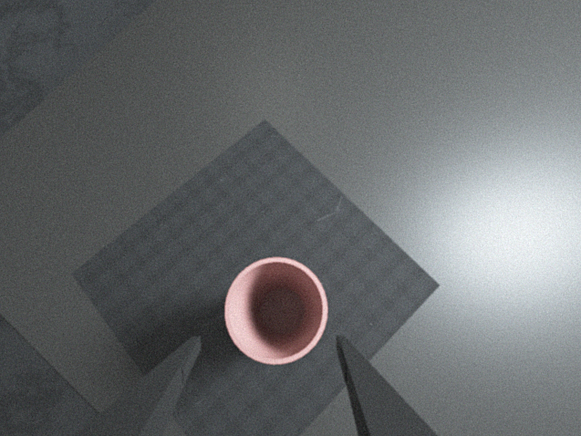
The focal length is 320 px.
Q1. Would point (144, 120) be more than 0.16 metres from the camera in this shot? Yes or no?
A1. yes

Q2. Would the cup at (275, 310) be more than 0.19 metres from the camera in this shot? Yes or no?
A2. yes

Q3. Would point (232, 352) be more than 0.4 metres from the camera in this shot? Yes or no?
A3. no

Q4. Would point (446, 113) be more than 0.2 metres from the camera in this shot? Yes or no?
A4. yes

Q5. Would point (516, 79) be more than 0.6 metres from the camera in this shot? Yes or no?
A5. no

